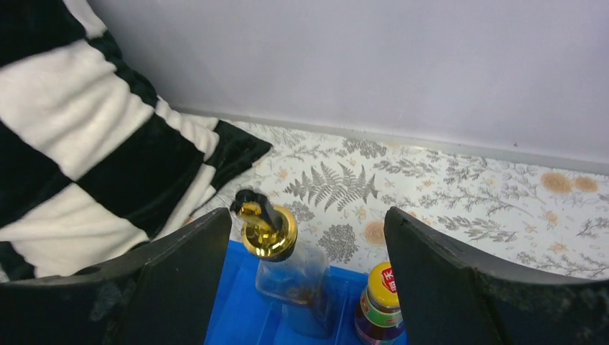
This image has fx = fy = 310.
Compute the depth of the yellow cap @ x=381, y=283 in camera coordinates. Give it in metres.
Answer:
0.234 m
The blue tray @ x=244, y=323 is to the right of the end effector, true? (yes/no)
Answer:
no
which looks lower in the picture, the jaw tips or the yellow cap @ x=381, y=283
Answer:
the yellow cap @ x=381, y=283
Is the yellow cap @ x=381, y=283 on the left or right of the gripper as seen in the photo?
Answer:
right
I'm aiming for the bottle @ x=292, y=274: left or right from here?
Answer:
left
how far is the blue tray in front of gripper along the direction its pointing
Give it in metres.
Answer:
0.031 m
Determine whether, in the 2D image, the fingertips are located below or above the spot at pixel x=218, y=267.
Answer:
above
